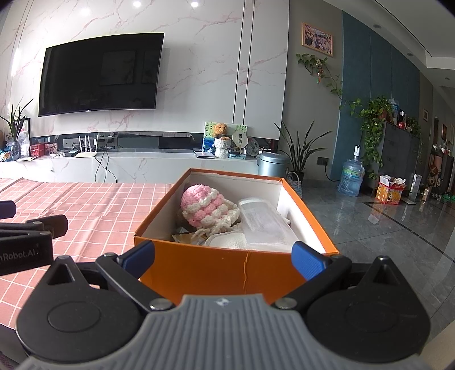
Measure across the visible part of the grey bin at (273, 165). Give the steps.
Actual size ≈ 25.3 cm
Opposite edges: (257, 162), (288, 166)
Size in the image = sqrt((288 - 257)^2 + (166 - 162)^2) = 31 px
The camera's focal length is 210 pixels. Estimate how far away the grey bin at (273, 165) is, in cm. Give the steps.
Distance from the camera = focal length * actual size / size in the image = 210 * 25.3 / 31 = 171.4 cm
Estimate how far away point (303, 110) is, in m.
2.00
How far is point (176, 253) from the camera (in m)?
0.19
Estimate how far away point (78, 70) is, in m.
1.31
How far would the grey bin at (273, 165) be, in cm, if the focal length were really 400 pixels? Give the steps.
Distance from the camera = focal length * actual size / size in the image = 400 * 25.3 / 31 = 326.5 cm
